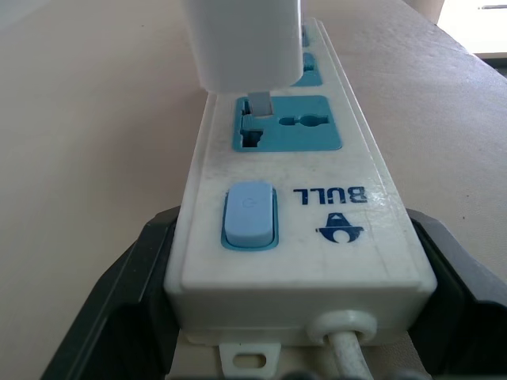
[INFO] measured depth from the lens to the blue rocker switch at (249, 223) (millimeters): 71
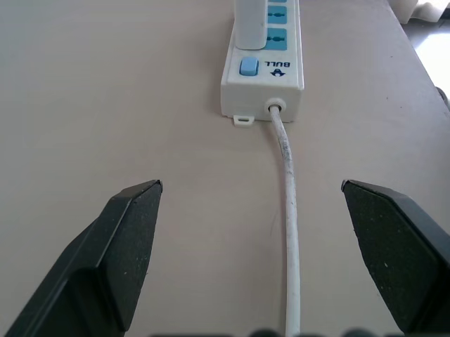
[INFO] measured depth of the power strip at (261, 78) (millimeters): 187
